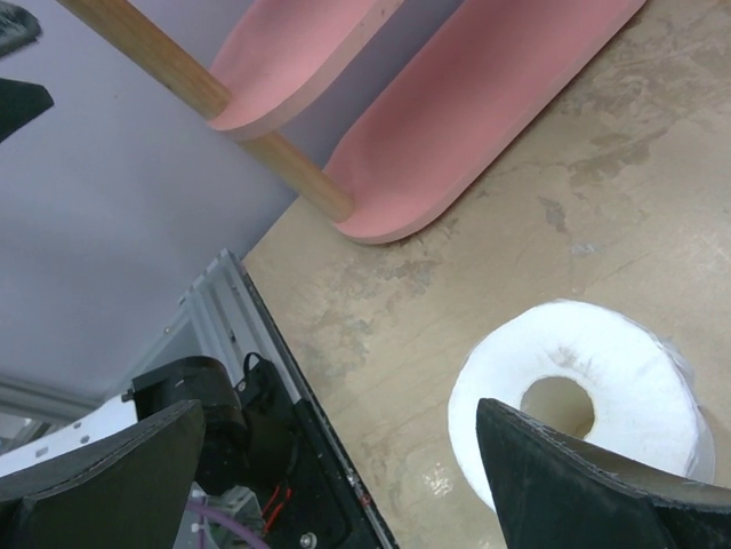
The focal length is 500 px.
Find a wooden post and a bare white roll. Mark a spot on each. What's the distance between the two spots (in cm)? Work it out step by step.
Wooden post: pixel (118, 22), depth ≈ 32.3 cm
Bare white roll: pixel (571, 342), depth ≈ 24.6 cm
Difference across the image ≈ 33.0 cm
Depth difference = 32.3 − 24.6 = 7.7 cm
Distance = √(difference across the image² + depth difference²) = √(33.0² + 7.7²) = 33.9 cm
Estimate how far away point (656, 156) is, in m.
0.36
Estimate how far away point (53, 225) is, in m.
0.54
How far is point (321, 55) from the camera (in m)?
0.33
